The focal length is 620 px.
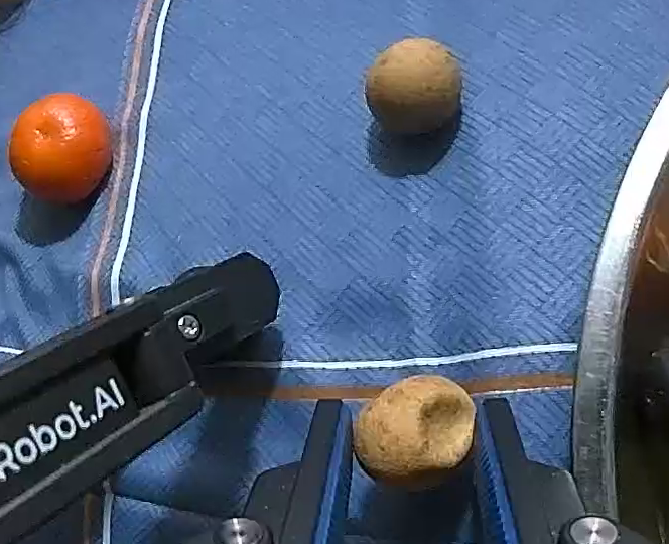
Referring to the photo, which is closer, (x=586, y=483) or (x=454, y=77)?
(x=586, y=483)

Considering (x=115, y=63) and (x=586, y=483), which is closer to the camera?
(x=586, y=483)

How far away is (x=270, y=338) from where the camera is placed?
16.9 centimetres

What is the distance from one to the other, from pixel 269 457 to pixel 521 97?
11.8 centimetres

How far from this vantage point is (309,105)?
0.184 m

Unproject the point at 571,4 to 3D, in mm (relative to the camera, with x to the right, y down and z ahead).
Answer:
(66, -77, 155)

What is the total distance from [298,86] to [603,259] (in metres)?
0.114

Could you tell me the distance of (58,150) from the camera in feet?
0.634

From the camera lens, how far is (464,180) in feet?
0.516

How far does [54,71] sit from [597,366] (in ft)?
0.819

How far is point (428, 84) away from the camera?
0.149 meters

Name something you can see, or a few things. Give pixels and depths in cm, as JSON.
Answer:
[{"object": "small brown fruit", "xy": [416, 429], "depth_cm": 11.9}, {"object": "steel bowl", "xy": [621, 259], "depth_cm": 11.0}]

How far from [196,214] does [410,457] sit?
0.357 feet

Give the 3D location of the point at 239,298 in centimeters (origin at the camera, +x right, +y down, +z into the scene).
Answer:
(-2.2, 0.6, 14.3)

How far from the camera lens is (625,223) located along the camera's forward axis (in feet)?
0.363

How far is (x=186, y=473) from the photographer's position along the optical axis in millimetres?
169

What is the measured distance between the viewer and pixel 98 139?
20.3 cm

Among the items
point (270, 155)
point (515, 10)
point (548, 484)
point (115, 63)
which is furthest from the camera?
point (115, 63)
